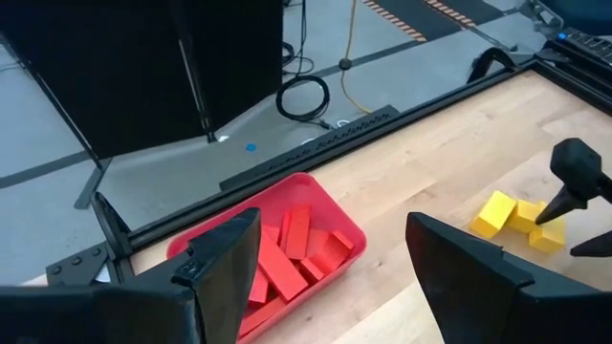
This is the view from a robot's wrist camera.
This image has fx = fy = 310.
- How far is the red tray at pixel (330, 204) in front of your fingers, counting only the direction they point? No need to be exact.
- 234 mm.
